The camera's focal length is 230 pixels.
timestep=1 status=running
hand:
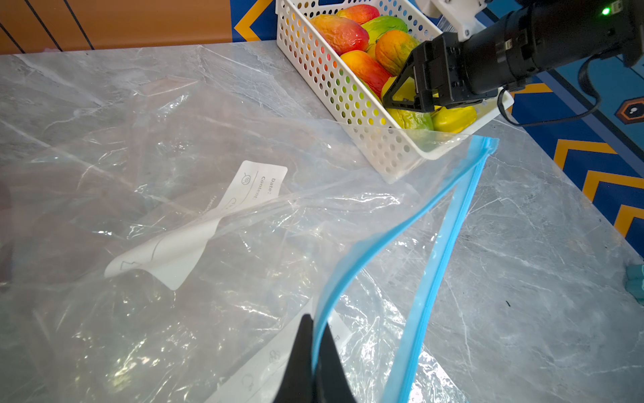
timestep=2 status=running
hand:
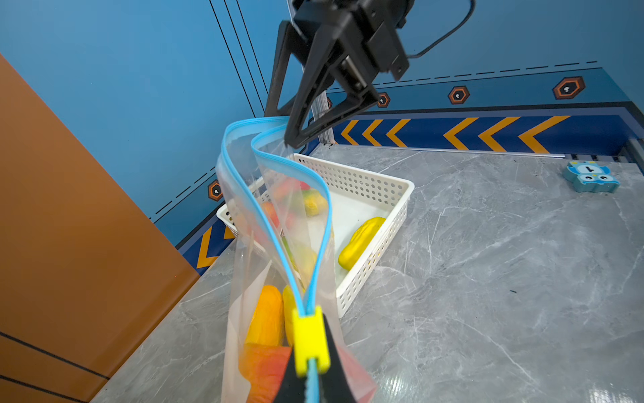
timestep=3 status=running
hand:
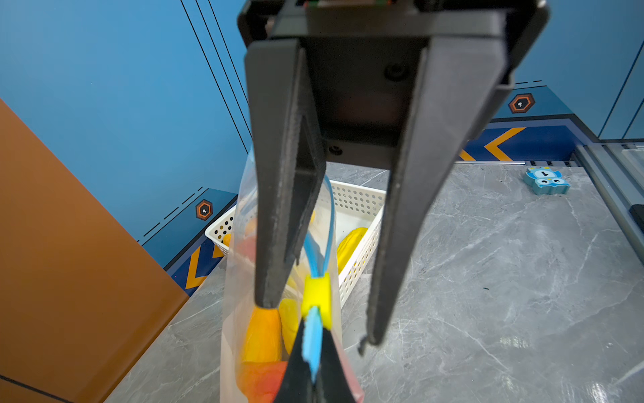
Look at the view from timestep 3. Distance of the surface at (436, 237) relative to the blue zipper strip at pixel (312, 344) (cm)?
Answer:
43.5 cm
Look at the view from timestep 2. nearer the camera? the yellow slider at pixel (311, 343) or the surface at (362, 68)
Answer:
the yellow slider at pixel (311, 343)
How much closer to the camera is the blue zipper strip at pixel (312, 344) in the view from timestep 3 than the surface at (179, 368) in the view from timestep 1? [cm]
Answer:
11.5 cm
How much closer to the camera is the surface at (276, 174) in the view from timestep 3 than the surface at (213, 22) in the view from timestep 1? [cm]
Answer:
30.1 cm
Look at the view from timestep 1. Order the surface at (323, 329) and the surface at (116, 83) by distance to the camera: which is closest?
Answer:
the surface at (323, 329)
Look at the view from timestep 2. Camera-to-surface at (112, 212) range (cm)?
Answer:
36.9 cm
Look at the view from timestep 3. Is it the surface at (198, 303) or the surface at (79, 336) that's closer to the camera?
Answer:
the surface at (79, 336)
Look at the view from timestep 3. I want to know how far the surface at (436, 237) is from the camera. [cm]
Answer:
43.9 cm
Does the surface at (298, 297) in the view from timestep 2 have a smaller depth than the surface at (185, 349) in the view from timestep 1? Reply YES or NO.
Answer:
YES
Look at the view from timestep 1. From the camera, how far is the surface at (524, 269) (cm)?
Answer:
32.6 cm
